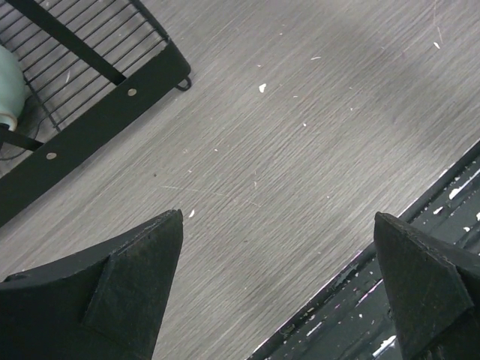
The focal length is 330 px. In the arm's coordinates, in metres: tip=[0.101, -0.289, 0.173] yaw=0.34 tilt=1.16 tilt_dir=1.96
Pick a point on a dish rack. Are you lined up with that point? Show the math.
Dish rack: at (103, 61)
Where the gripper would land if lowered vertically: (297, 248)
Error right in the picture ≈ -0.153 m
Error up in the picture ≈ 0.145 m
Picture right, in the arm's axes = (cos(yaw), sin(yaw)) = (cos(0.34), sin(0.34)) = (0.943, 0.333)
Picture up, in the arm's axes = (-sin(yaw), cos(yaw)) = (-0.333, 0.943)
Move = error right · picture right + error up · picture up = -0.153 · (0.943, 0.333) + 0.145 · (-0.333, 0.943) = (-0.193, 0.086) m
Target = tip + move = (0.101, -0.289) + (-0.193, 0.086) = (-0.092, -0.203) m
Length of the move = √((-0.193)² + 0.086²) = 0.211 m
Lined up (within 0.02 m)? 0.211 ≥ 0.02, so no
